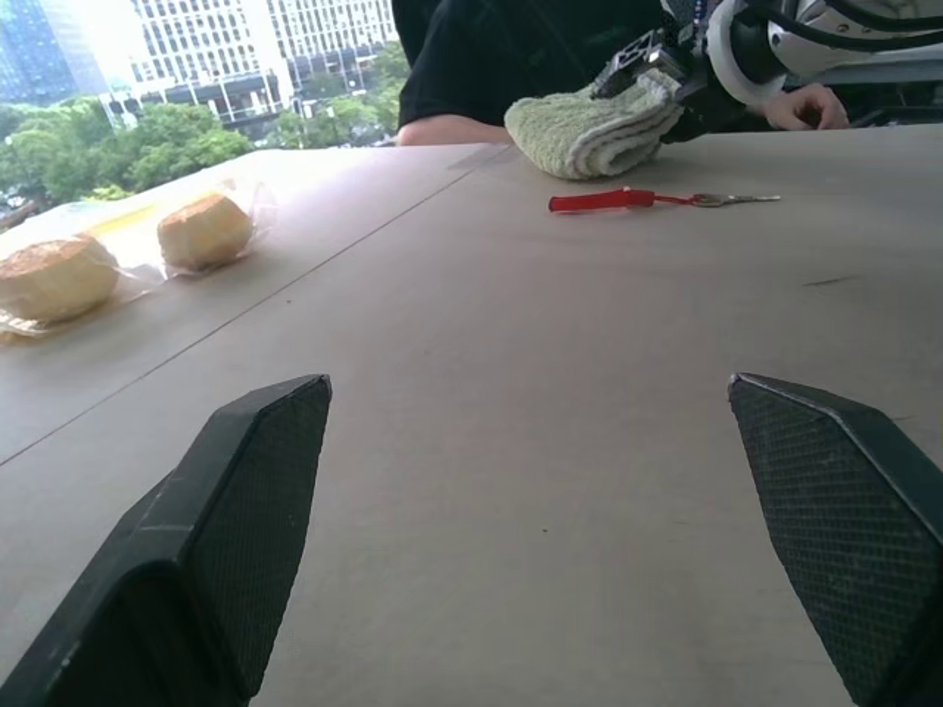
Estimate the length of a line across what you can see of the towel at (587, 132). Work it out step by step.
True size ~ 12.5 cm
Endpoints: (520, 148), (681, 111)
Apparent size = sqrt((681 - 520)**2 + (148 - 111)**2) = 165 px
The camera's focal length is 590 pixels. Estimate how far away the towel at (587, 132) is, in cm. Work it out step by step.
Distance from the camera = focal length * true size / apparent size = 590 * 12.5 / 165 = 44.7 cm
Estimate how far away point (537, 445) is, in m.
0.189
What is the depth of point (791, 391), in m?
0.085
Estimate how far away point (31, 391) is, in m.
0.281
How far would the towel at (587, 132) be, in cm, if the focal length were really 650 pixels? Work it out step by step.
Distance from the camera = focal length * true size / apparent size = 650 * 12.5 / 165 = 49.2 cm
